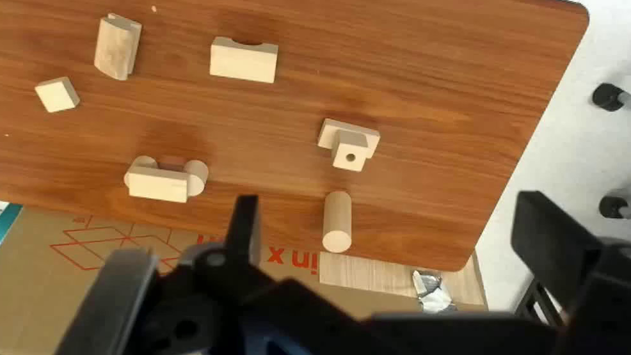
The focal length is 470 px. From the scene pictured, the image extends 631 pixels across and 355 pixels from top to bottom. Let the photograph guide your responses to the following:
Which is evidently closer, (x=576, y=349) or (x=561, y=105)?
(x=576, y=349)

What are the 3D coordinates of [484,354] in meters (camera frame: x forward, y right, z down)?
(0.087, 0.031, 0.032)

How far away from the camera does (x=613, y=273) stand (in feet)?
0.35

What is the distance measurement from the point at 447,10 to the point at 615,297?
1.272 ft

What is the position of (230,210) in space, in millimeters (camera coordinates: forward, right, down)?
(561, -101, 39)

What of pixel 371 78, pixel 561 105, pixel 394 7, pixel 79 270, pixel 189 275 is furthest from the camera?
pixel 561 105

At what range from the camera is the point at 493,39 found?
447mm

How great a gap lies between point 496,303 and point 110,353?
175.8 centimetres

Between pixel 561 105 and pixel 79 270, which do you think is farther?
pixel 561 105

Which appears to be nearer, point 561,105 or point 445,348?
point 445,348

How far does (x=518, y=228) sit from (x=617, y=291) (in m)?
0.07

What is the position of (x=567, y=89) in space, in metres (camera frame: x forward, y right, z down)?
(1.213, 0.650, -0.229)

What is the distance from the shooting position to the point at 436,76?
46.8cm

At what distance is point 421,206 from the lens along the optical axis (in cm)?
55.7

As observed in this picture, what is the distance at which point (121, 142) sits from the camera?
51.2cm

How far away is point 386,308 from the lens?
57.9 cm

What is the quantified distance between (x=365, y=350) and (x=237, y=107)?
43.3cm

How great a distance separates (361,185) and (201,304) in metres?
0.44

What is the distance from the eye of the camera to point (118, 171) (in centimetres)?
53.2

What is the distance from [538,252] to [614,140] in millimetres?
1386

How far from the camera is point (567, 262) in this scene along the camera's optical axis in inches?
5.14

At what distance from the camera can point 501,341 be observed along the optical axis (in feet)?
0.30

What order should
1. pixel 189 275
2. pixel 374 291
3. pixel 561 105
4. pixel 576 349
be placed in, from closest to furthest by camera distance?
1. pixel 576 349
2. pixel 189 275
3. pixel 374 291
4. pixel 561 105
